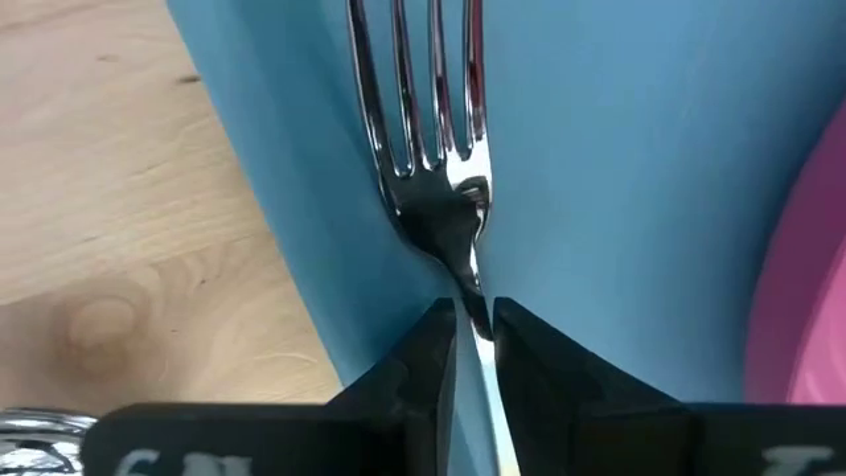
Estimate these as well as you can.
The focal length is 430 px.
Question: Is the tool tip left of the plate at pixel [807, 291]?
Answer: Yes

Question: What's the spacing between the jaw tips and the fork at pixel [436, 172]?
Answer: 3.8cm

